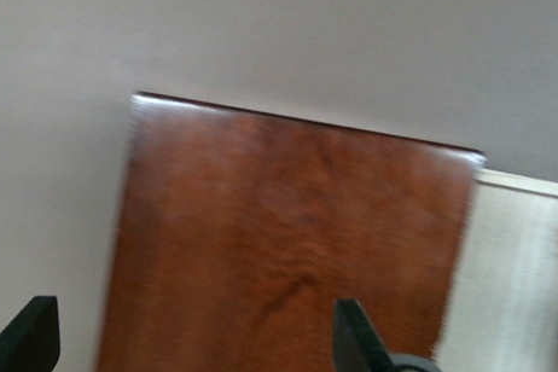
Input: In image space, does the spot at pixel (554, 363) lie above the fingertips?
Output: No.
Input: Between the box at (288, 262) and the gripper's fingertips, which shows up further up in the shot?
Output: The box at (288, 262) is further up in the shot.
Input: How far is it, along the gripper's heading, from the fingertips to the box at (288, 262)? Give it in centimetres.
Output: Looks like 18.2 centimetres.
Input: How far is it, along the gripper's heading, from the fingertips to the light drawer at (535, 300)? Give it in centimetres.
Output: Looks like 23.2 centimetres.
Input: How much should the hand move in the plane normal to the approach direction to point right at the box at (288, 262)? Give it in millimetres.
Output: In the gripper's own frame, pointing the fingers straight at the box at (288, 262) calls for a shift of 57 millimetres right and 41 millimetres down.
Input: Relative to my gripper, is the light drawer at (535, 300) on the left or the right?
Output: Right.
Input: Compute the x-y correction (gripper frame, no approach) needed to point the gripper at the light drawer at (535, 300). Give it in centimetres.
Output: The gripper should go 28.0 centimetres right and 9.2 centimetres down.
